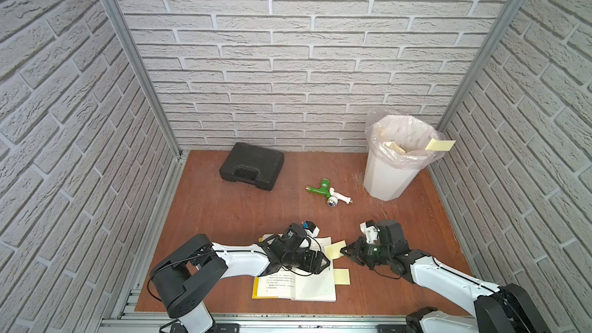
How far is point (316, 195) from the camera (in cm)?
108.1
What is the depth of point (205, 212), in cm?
103.1
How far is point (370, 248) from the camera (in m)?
0.78
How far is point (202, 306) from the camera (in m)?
0.57
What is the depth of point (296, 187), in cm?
111.1
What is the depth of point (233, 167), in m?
1.09
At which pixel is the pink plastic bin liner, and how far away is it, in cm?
(393, 146), 84.3 cm
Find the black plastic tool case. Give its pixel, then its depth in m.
(260, 167), 1.089 m
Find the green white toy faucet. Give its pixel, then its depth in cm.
(333, 196), 104.4 cm
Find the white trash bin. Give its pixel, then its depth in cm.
(387, 182), 95.5 cm
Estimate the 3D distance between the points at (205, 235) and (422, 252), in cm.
52.4
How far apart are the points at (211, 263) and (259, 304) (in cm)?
42.2
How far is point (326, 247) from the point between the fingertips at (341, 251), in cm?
5.4
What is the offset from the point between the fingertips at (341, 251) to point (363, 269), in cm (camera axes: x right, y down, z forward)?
7.7, 6.6, 1.6
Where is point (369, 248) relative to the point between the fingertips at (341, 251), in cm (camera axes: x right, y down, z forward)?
6.3, -3.6, -9.5
